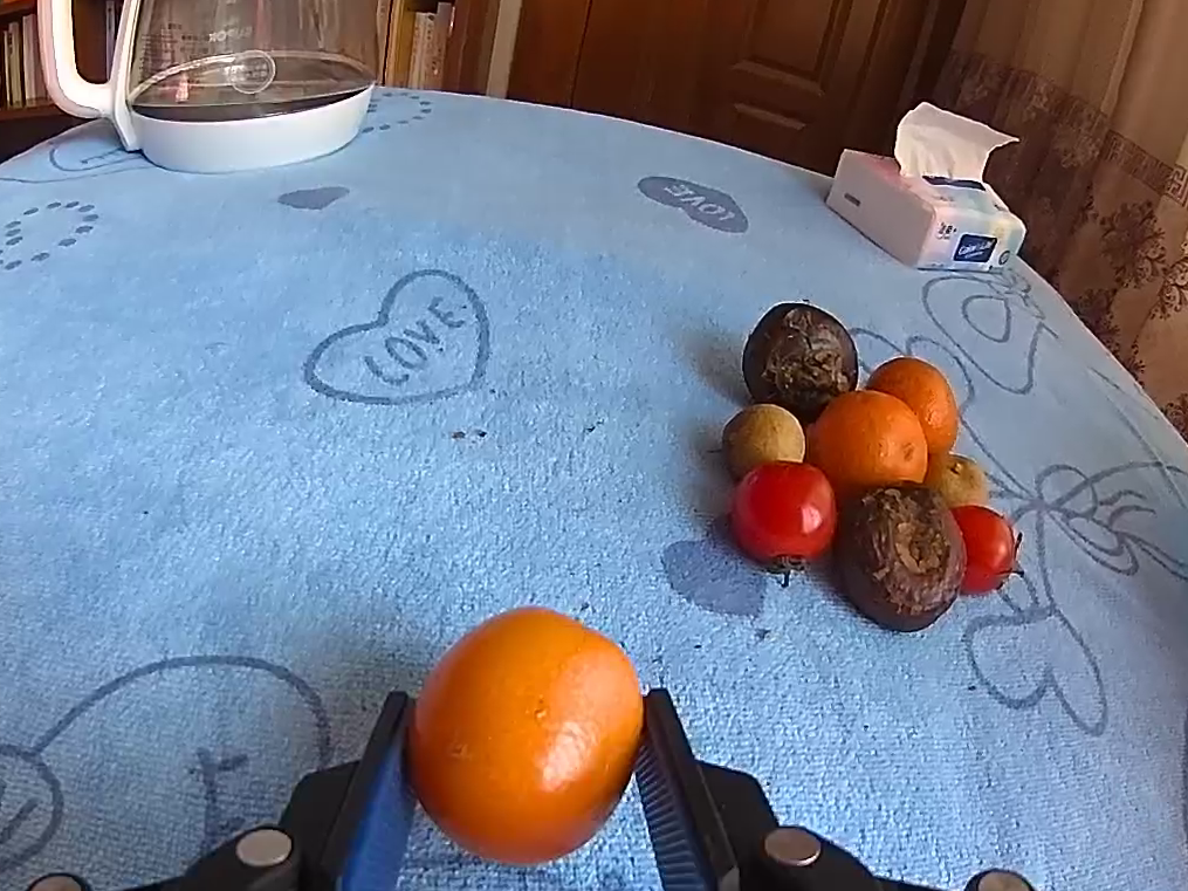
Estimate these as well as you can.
**Shove the red tomato near [778, 511] away from the orange near [524, 717]: does it go right or left in this picture?**
Right.

**If a depth map placed the orange near [524, 717] at the distance where the red tomato near [778, 511] really is, would the mapped distance for the orange near [524, 717] be too high or too low?**
Too high.

**To focus on the red tomato near [778, 511] instead of the orange near [524, 717], should a photographer set the lens farther or nearer?**
Farther.

**If this image were split down the middle into two tiles, which tile would hold the red tomato near [778, 511], left or right?**
Right.

